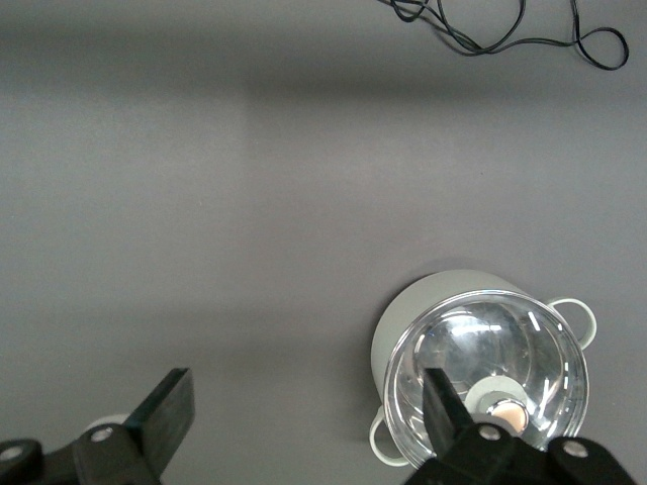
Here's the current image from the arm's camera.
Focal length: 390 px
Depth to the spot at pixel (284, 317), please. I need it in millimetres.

581 millimetres

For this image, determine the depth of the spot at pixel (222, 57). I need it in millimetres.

543 millimetres

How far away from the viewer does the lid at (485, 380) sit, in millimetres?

421 millimetres

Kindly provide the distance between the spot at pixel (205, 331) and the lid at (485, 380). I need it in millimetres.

388 millimetres

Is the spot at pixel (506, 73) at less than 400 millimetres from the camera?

No

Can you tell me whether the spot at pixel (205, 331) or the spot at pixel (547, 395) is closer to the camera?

The spot at pixel (547, 395)

